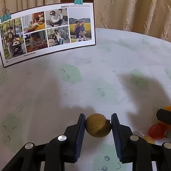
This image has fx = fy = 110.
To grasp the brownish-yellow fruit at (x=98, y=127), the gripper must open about 0.03m.
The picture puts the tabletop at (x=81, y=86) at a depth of 0.21m.
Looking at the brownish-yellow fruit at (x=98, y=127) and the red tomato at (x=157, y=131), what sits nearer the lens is the brownish-yellow fruit.
